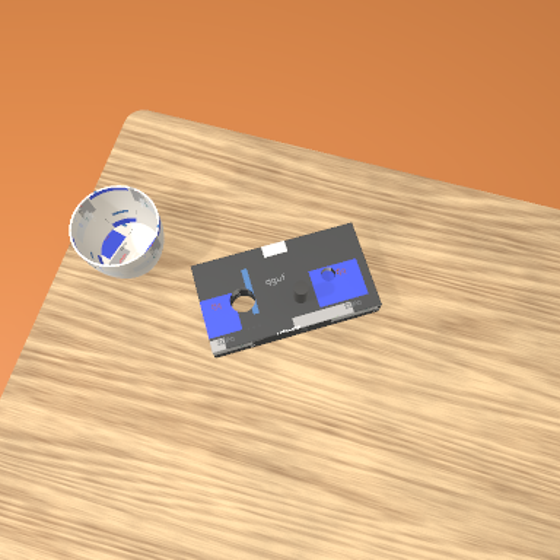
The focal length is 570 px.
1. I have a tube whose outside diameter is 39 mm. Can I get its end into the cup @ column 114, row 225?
yes
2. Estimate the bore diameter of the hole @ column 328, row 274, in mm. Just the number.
11
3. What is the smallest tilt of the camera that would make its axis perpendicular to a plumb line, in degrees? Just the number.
70
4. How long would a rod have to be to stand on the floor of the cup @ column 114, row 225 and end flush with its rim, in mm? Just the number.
43
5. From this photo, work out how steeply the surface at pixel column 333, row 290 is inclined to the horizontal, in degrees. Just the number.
0
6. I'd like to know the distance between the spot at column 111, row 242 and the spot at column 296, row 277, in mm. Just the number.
147
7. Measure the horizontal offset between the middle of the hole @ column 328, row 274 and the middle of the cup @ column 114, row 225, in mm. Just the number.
152
